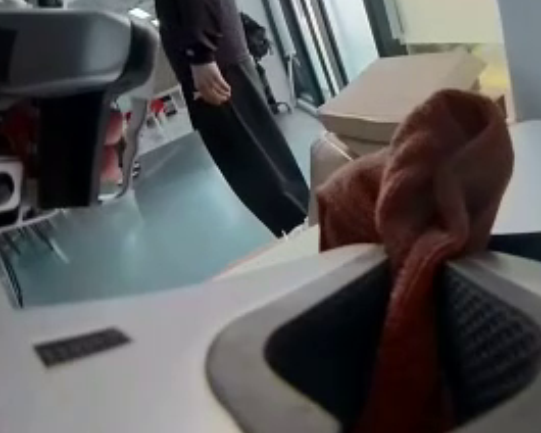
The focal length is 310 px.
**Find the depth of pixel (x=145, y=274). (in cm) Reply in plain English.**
The depth of pixel (x=145, y=274) is 250 cm.

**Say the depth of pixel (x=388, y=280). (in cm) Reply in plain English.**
The range from the camera to pixel (x=388, y=280) is 10 cm.

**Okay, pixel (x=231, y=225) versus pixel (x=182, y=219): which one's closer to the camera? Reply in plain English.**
Of pixel (x=231, y=225) and pixel (x=182, y=219), the shallower in depth is pixel (x=231, y=225).

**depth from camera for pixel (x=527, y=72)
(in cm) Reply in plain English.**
Pixel (x=527, y=72) has a depth from the camera of 31 cm.

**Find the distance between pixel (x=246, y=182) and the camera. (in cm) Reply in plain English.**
Seen from the camera, pixel (x=246, y=182) lies at a depth of 129 cm.

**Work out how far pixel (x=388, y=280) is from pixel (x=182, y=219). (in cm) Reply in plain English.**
Taking depth into account, pixel (x=388, y=280) and pixel (x=182, y=219) are 281 cm apart.

